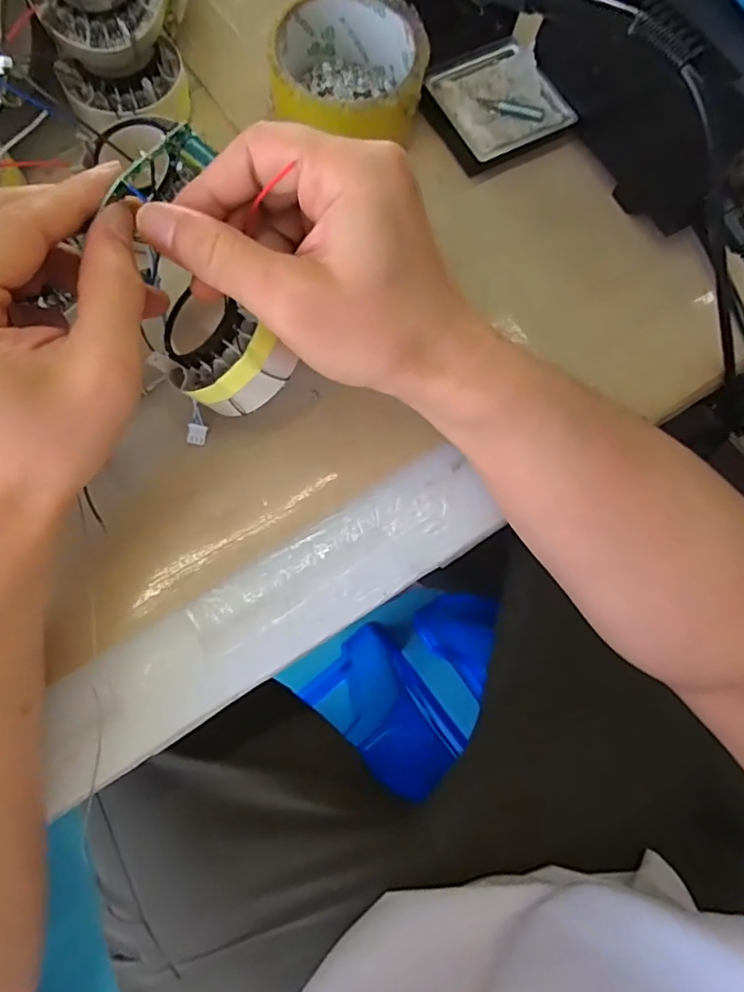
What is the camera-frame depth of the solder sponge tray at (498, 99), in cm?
34.6
